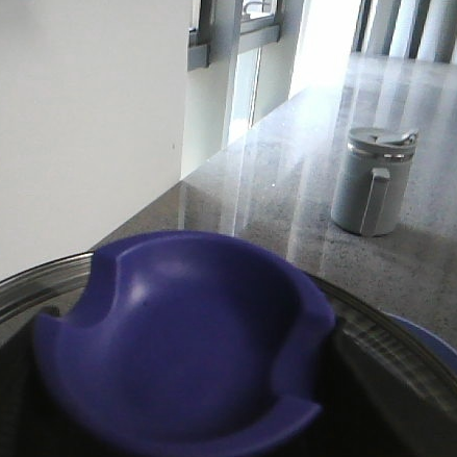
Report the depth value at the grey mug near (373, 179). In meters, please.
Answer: 0.63 meters
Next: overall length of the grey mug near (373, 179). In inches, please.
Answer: 6 inches
